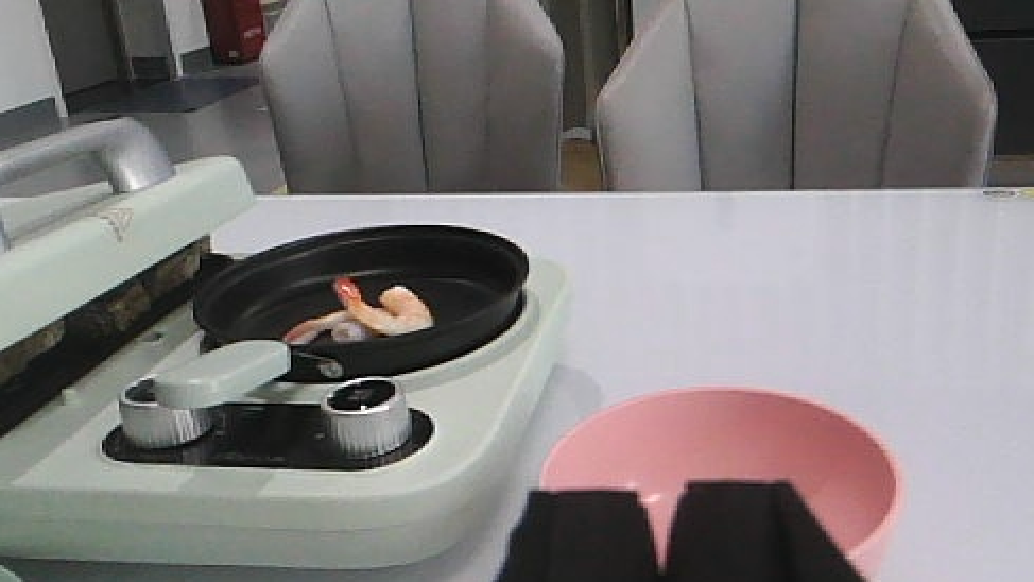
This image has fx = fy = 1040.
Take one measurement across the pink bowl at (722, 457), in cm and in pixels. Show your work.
Actual size ≈ 13.6 cm
Edges: (544, 468), (901, 483)
Size in the image = sqrt((901 - 544)^2 + (483 - 468)^2) = 357 px
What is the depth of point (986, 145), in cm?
119.2
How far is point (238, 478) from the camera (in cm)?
39.5
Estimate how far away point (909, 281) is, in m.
0.708
